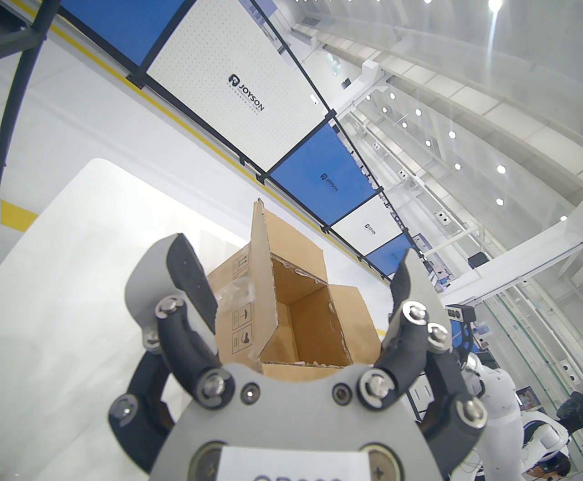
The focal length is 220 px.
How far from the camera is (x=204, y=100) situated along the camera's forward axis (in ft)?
6.466

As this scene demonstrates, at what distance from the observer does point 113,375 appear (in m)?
0.291

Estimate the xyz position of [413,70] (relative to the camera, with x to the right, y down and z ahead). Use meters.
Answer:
(2.909, -4.232, 5.149)

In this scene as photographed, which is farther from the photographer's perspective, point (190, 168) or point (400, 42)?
point (400, 42)

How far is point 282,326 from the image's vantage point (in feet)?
2.063

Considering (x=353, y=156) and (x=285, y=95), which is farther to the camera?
(x=353, y=156)

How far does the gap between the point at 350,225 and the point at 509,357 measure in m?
6.335

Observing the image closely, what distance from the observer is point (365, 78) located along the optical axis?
5.262 metres

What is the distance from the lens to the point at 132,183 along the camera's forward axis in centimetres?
49.5

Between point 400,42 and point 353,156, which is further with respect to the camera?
point 400,42

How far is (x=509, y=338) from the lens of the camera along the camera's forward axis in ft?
18.466

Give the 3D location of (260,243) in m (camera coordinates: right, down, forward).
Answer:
(-0.054, 0.004, 0.334)

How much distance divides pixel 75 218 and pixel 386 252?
4455 millimetres

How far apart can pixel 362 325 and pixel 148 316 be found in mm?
615

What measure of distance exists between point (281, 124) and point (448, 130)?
209.78 inches

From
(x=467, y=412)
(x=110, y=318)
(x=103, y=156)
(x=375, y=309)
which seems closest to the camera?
(x=467, y=412)

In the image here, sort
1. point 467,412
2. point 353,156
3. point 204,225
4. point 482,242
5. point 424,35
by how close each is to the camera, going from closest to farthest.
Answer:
point 467,412 → point 204,225 → point 353,156 → point 424,35 → point 482,242

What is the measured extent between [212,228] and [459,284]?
644.7 centimetres

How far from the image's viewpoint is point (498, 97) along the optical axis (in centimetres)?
403.4

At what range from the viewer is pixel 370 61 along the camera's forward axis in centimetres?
518.8

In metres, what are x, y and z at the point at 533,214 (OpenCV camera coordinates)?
(5.339, -0.580, 4.493)

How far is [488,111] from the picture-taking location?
13.769 feet

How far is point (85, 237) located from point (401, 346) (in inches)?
19.49
